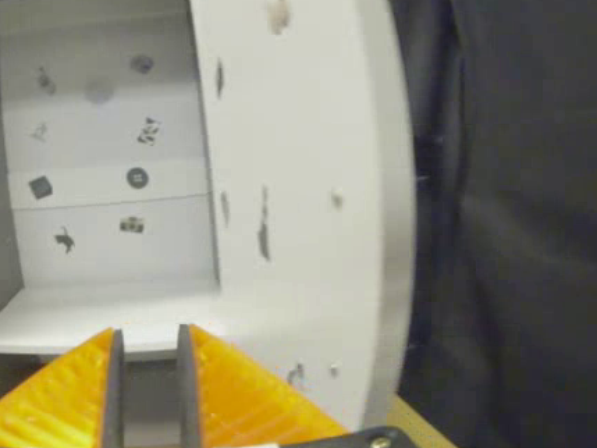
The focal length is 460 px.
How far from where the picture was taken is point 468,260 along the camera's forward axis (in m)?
1.169

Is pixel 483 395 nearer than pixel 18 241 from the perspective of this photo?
No

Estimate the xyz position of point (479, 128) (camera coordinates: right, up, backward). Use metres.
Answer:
(0.476, 0.247, -1.081)

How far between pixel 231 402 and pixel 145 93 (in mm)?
728

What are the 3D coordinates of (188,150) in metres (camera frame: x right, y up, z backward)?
(-0.186, 0.142, -0.752)

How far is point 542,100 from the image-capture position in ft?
2.960

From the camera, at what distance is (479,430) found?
3.655 ft

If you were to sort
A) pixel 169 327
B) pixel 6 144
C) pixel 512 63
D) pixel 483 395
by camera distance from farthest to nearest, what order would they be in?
1. pixel 483 395
2. pixel 512 63
3. pixel 6 144
4. pixel 169 327

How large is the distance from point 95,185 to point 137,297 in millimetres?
229

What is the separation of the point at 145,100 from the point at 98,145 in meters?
0.122

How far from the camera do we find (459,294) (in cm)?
119.8

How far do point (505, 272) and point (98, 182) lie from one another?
962 millimetres

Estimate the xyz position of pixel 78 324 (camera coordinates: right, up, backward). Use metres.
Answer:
(-0.284, -0.167, -0.555)

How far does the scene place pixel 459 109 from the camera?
3.620 ft

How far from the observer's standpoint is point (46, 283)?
2.336ft

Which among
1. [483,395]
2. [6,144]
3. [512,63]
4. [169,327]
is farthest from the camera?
[483,395]

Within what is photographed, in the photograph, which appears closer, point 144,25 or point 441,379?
point 144,25

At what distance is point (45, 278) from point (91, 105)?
367 mm

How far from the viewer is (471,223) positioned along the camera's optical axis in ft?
3.765

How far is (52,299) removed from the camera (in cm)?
64.7

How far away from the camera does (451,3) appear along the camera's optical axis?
3.421ft

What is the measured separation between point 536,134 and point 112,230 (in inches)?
36.55

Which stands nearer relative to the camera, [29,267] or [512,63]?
[29,267]
